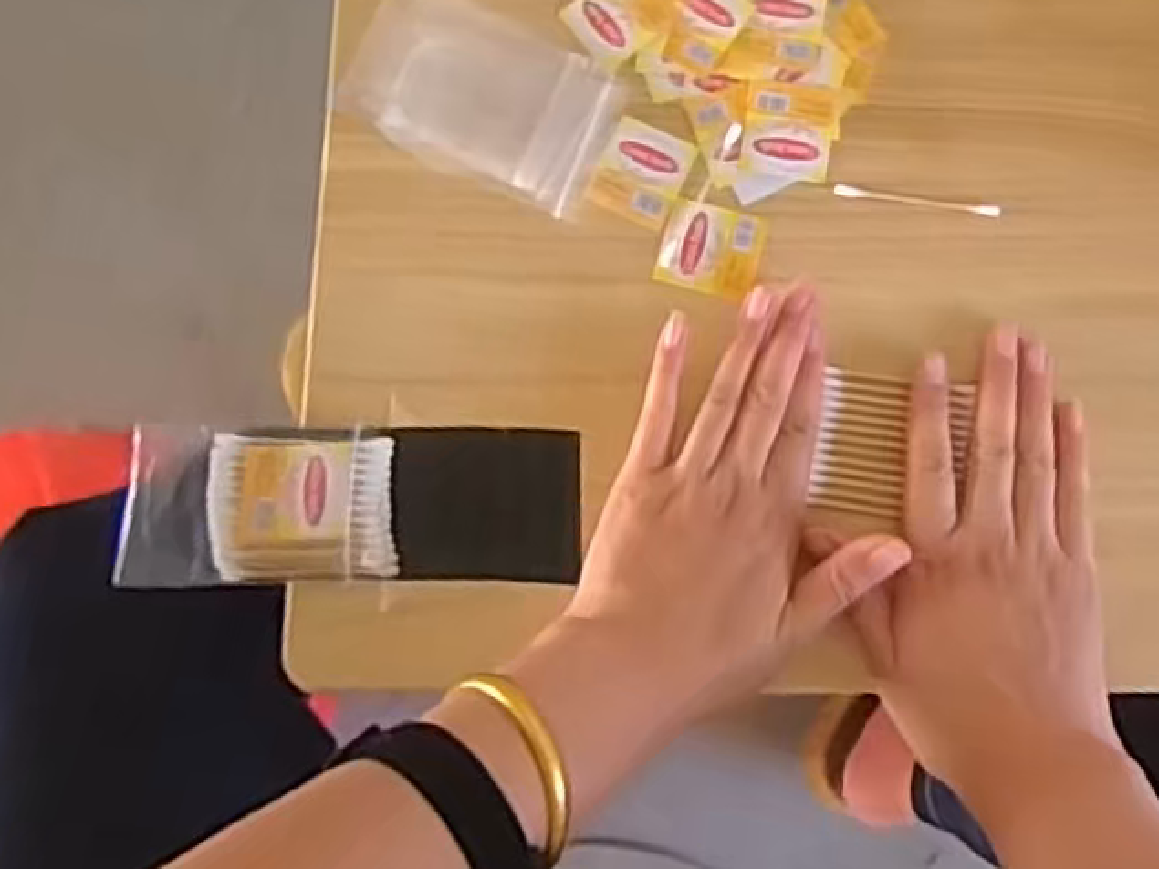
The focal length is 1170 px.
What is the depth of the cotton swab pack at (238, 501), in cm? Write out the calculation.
Opposite edges: (122, 513), (392, 510)
Actual size ≈ 11.4 cm
Apparent size = √((392 − 122)² + (513 − 510)²) = 270 px
Distance = focal length × actual size ÷ apparent size = 1170 × 11.4 ÷ 270 = 49.4 cm
